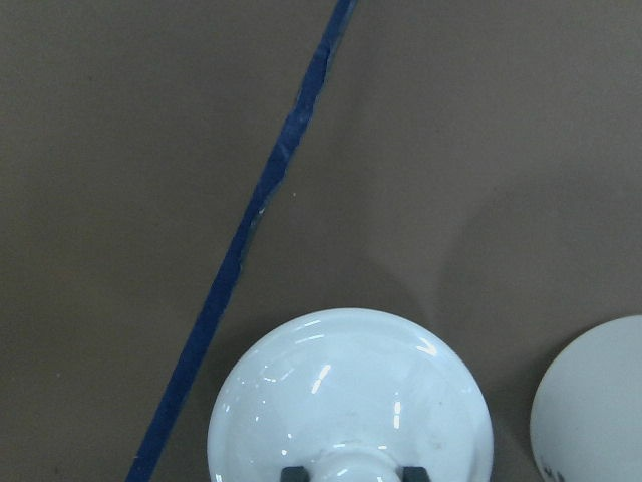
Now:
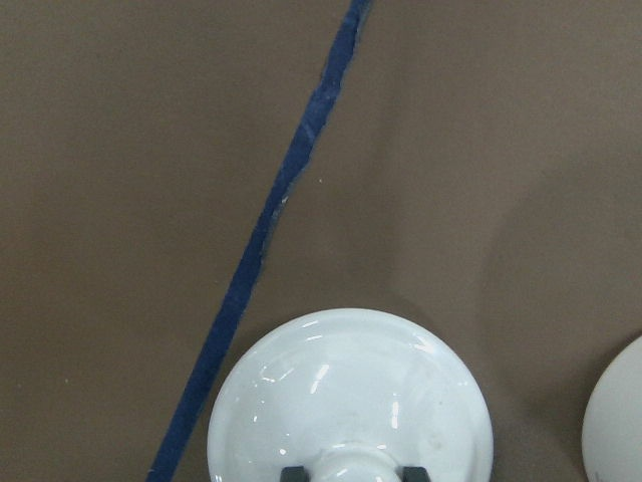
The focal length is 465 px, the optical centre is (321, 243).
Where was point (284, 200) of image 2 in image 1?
[261, 211]
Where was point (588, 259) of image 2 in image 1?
[533, 266]
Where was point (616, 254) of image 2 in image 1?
[558, 262]
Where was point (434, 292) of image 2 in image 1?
[396, 295]
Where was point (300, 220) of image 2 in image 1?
[276, 229]
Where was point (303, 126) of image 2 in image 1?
[279, 145]
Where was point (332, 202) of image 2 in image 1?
[305, 213]
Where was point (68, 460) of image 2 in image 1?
[61, 448]
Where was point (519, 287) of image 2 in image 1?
[472, 291]
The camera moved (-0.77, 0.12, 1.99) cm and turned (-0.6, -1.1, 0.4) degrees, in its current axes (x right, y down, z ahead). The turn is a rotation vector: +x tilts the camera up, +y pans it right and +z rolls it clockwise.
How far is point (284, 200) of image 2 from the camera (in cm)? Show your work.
Match in image 1: (261, 211)
Lens distortion: small
Without the rotation = (261, 211) rotated by (0.6, 1.1, -0.4) degrees = (270, 207)
Disparity in x = 270 − 284 = -14 px
Pixels from centre = 270 − 321 = -51 px
Depth = (focal length × move right − pixels from centre × move ahead) / disparity = (465 × (-0.77) − (-51) × 1.99) / (-14) = (-358.05 − (-101.49)) / (-14) = -256.56 / (-14) = 18.3 cm
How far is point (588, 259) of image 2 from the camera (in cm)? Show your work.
Match in image 1: (533, 266)
Lens distortion: small
Without the rotation = (533, 266) rotated by (0.6, 1.1, -0.4) degrees = (544, 260)
Disparity in x = 544 − 588 = -44 px
Pixels from centre = 544 − 321 = 223 px
Depth = (focal length × move right − pixels from centre × move ahead) / disparity = (465 × (-0.77) − 223 × 1.99) / (-44) = (-358.05 − 443.77) / (-44) = -801.82 / (-44) = 18.2 cm
